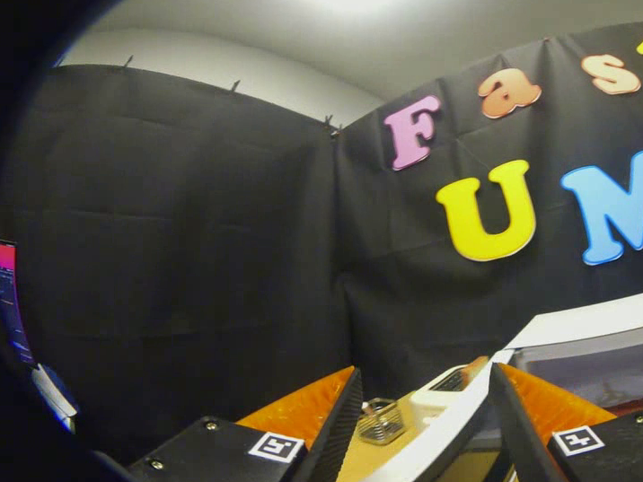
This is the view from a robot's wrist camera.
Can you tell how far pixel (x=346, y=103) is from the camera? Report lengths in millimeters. 2152 mm
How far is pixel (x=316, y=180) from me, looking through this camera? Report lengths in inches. 48.3 in
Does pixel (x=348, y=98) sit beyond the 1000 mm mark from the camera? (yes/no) yes
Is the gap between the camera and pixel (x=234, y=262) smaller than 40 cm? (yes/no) no
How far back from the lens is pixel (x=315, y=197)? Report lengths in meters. 1.197 m
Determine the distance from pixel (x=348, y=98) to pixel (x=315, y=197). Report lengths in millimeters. 1545 mm
